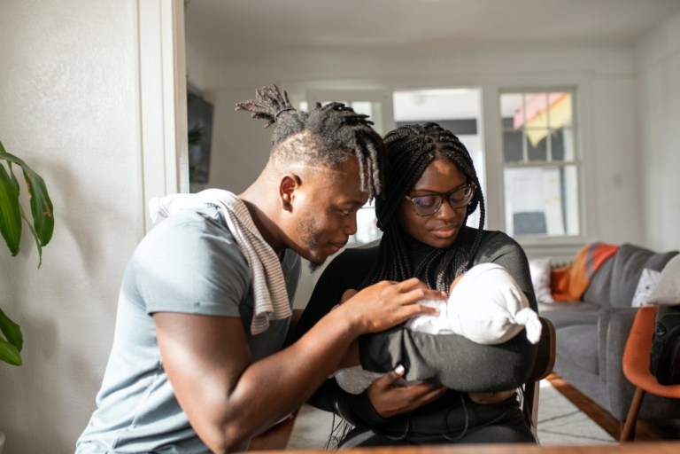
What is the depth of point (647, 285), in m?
4.277
